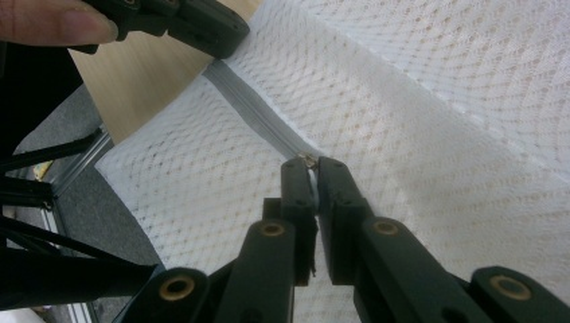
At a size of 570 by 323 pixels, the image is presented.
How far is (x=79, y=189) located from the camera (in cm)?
112.7

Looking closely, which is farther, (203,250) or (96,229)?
(96,229)

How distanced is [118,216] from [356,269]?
1132mm

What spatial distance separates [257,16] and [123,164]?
0.120 m

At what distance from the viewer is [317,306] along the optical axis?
13.1 centimetres

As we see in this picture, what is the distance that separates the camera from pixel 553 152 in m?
0.112

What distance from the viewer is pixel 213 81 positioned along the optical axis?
180 millimetres

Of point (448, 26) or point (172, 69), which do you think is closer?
point (448, 26)

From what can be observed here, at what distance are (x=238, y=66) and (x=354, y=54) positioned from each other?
69 millimetres

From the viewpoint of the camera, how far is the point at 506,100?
0.122 metres

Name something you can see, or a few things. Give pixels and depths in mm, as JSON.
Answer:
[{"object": "zipper", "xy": [249, 106], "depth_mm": 168}]

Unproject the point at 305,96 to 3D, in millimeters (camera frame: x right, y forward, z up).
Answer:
(12, 159, 35)

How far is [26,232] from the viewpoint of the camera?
1.072ft

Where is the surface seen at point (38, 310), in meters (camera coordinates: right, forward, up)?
(-0.877, 1.037, -0.531)

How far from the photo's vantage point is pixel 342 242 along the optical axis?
0.075m

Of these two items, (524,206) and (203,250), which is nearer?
(524,206)

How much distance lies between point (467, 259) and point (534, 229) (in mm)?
26

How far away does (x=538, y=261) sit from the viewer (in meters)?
0.107
